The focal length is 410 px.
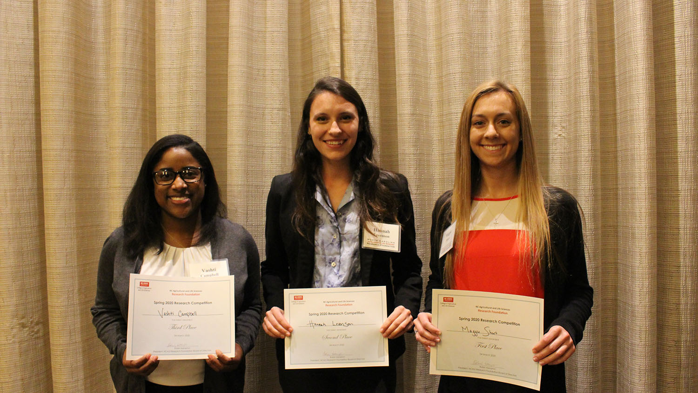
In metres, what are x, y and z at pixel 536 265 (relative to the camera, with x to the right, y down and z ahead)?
(0.61, 0.22, 1.34)

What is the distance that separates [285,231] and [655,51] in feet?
6.12

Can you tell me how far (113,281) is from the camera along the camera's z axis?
1.38 meters

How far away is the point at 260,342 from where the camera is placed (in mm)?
1909

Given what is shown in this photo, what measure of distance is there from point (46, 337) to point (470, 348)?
190 cm

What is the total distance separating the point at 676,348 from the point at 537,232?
1.13m

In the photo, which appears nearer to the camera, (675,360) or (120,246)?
(120,246)

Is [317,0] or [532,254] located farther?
[317,0]

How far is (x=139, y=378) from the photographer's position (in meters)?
1.35

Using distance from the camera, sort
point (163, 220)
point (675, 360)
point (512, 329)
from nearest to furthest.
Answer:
point (512, 329) < point (163, 220) < point (675, 360)

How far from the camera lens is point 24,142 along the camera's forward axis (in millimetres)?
1850

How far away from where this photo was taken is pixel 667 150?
6.13ft

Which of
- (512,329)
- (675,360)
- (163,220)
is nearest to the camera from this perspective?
(512,329)

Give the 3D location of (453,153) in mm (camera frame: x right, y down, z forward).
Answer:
(499, -206, 1986)

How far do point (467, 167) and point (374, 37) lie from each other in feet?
2.87

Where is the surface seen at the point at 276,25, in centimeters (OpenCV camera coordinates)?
(-34, -81, 197)

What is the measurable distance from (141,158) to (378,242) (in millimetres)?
1200

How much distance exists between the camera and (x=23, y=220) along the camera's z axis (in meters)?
1.85

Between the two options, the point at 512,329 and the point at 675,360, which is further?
the point at 675,360

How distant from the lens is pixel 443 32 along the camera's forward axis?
78.5 inches

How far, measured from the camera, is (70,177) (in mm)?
1852

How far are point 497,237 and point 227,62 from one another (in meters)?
1.51

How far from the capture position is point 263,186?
1947 mm
